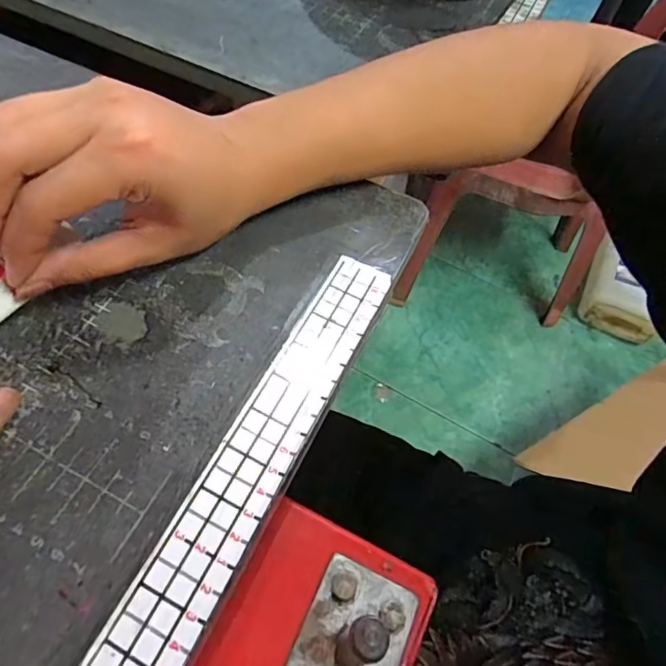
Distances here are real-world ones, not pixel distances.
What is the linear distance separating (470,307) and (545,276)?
23.8cm

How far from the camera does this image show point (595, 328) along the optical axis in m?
1.275

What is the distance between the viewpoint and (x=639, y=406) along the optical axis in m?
0.792

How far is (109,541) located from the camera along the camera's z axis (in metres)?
0.215

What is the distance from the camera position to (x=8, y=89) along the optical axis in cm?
34.3

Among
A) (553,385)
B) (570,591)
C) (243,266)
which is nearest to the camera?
(243,266)

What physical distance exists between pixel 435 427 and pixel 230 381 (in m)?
0.938

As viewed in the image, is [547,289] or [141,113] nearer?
[141,113]

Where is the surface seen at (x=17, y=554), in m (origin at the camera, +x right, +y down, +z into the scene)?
(-0.122, 0.084, 0.210)

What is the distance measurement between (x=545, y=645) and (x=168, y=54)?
46.0 centimetres

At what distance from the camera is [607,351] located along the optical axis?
124.6 centimetres

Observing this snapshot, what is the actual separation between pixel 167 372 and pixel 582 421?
2.574 ft

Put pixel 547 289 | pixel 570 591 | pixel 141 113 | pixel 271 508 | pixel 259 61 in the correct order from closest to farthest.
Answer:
pixel 141 113
pixel 271 508
pixel 570 591
pixel 259 61
pixel 547 289

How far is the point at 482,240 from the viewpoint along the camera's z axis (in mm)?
1376

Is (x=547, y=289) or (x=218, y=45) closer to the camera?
(x=218, y=45)

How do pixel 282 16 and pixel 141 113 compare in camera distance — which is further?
pixel 282 16

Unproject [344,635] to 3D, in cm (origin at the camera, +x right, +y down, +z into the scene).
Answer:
(0.4, 12.1, 22.5)

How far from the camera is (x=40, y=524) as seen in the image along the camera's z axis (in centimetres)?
21.6

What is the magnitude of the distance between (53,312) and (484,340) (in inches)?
43.38

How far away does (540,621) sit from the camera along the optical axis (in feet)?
1.084

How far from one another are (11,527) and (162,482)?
5.9 centimetres

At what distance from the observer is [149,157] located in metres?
0.205

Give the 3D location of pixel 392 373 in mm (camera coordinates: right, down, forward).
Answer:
(133, 82, 1182)
